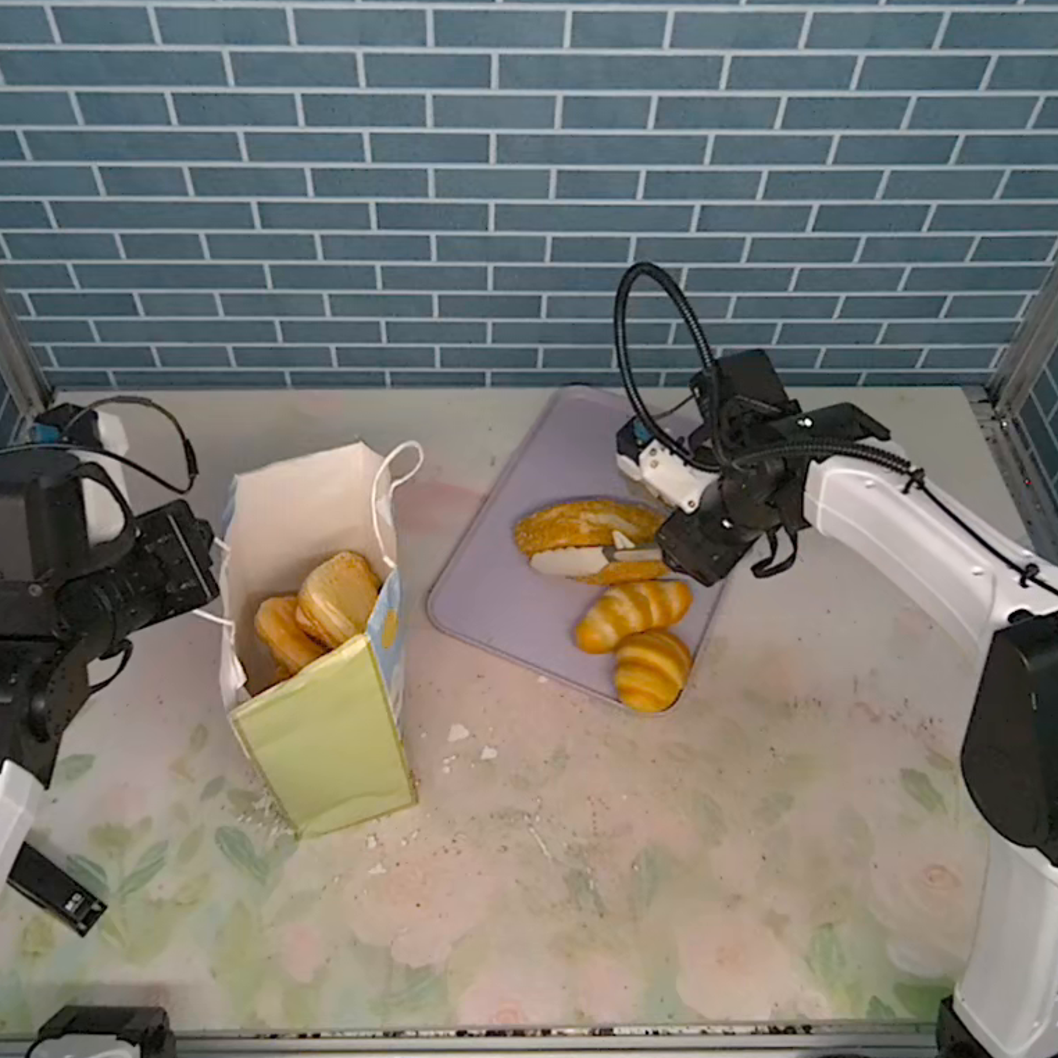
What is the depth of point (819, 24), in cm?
93.3
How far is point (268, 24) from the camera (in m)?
0.939
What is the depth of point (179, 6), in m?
0.927
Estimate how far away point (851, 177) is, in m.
1.062
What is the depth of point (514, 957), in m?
0.828
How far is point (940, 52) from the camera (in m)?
0.958
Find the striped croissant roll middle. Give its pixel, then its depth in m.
(613, 614), 1.003 m
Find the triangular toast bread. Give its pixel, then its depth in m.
(335, 604), 0.823 m
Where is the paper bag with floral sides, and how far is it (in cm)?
(310, 571), 85.0 cm
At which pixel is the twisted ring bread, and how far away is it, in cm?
(283, 642), 83.4 cm
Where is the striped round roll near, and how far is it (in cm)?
(651, 667), 95.1 cm
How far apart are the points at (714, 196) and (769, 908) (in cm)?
69.4
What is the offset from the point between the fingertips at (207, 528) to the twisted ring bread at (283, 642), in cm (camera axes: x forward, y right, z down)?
9.4, 3.7, 9.7
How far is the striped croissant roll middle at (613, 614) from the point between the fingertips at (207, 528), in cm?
43.0
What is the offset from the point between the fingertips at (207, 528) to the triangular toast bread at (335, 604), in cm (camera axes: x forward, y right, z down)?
8.4, 8.0, 6.5
